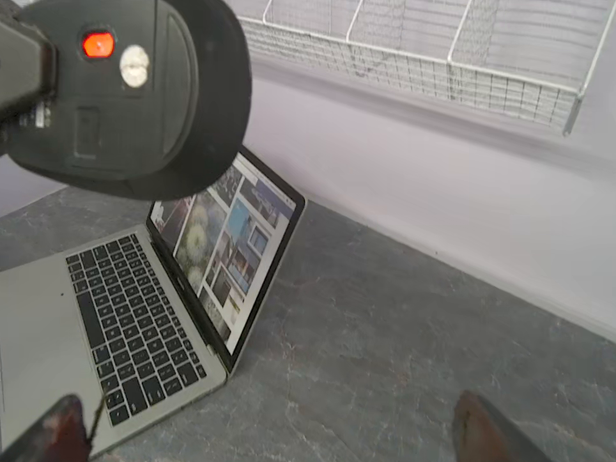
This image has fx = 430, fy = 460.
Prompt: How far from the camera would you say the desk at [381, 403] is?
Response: 48.0 centimeters

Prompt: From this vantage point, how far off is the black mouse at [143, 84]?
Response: 10.5 centimeters

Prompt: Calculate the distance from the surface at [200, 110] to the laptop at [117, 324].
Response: 48.6 centimeters

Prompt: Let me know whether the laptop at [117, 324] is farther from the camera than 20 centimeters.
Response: Yes

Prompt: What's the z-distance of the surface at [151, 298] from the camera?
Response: 55.4 centimeters

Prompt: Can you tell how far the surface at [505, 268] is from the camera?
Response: 63.3 centimeters

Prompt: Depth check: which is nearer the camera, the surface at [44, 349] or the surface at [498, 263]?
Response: The surface at [44, 349]

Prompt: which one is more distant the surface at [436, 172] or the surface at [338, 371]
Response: The surface at [436, 172]

